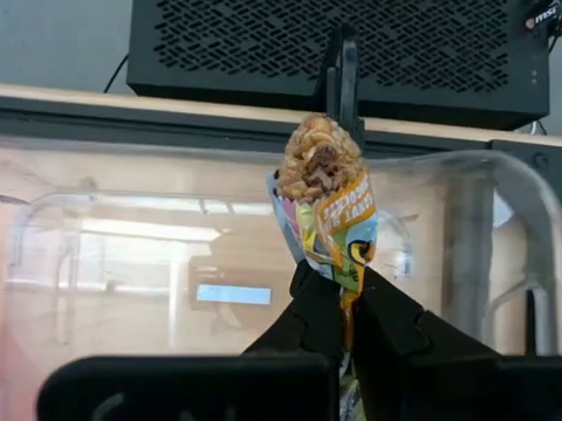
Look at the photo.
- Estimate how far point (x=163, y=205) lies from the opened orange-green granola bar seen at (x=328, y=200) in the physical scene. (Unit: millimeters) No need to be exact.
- roughly 149 millimetres
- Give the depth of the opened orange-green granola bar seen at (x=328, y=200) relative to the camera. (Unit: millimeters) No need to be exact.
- roughly 89 millimetres
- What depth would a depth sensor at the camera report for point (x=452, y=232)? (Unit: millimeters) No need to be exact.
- roughly 213 millimetres
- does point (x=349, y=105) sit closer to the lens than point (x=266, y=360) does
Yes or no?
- no
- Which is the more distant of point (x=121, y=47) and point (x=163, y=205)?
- point (x=121, y=47)
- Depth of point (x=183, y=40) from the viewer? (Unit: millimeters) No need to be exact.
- roughly 514 millimetres
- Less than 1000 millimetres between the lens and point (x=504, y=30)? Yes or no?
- yes
